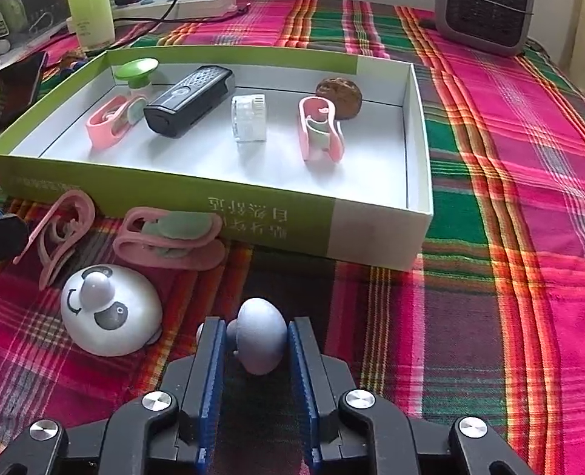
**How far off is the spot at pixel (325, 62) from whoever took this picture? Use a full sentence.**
The camera sees the spot at pixel (325, 62) at a depth of 23.6 centimetres.

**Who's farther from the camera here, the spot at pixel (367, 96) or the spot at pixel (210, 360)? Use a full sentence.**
Of the spot at pixel (367, 96) and the spot at pixel (210, 360), the camera is farther from the spot at pixel (367, 96).

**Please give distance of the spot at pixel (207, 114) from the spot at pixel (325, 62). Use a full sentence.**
The actual distance between the spot at pixel (207, 114) and the spot at pixel (325, 62) is close to 8.9 centimetres.

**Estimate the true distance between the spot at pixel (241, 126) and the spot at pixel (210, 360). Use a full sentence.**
The segment joining the spot at pixel (241, 126) and the spot at pixel (210, 360) has a length of 14.5 centimetres.

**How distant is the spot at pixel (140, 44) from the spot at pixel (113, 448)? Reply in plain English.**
Straight-line distance, the spot at pixel (113, 448) to the spot at pixel (140, 44): 41.4 centimetres.

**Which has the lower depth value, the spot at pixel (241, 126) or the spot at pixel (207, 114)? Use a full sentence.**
Between the spot at pixel (241, 126) and the spot at pixel (207, 114), the one closer to the camera is the spot at pixel (241, 126).

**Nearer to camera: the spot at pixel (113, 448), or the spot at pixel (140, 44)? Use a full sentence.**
Comparing how far the spot at pixel (113, 448) and the spot at pixel (140, 44) are from the camera, the nearer is the spot at pixel (113, 448).

